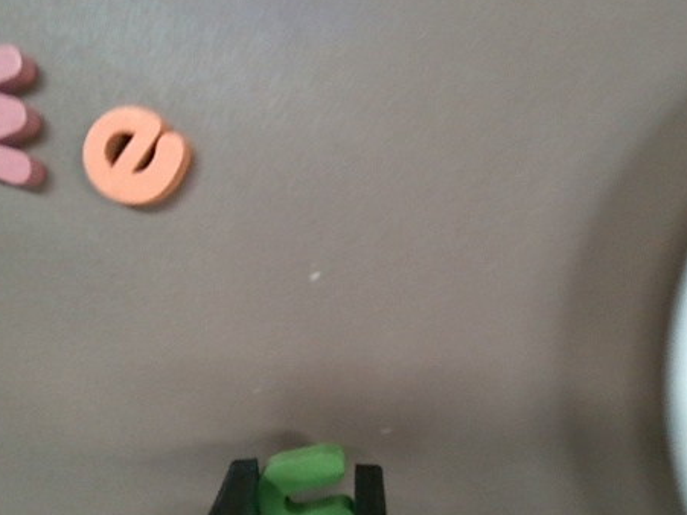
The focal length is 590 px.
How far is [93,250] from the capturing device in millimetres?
166

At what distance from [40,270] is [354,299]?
0.09 m

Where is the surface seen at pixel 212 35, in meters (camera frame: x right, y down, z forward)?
(-0.036, -0.061, 0.166)

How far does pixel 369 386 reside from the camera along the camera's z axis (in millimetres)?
168

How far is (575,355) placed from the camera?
0.17 meters

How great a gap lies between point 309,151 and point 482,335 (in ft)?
0.23

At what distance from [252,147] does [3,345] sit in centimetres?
9.1

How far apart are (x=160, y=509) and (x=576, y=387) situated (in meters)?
0.13

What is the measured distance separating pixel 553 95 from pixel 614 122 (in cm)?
1.9

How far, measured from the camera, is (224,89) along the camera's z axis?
0.544ft

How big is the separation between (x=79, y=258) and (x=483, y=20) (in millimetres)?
131

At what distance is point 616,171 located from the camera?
0.17m

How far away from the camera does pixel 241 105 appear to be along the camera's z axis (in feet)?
0.55

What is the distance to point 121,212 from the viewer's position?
0.17 meters

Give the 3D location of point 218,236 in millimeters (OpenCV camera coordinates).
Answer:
(-35, -6, 167)

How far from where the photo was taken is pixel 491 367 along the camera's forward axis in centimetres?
16.8

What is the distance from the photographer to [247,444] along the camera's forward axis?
0.17m

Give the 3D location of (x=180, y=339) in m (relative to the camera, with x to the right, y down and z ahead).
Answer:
(-0.046, 0.023, 0.167)
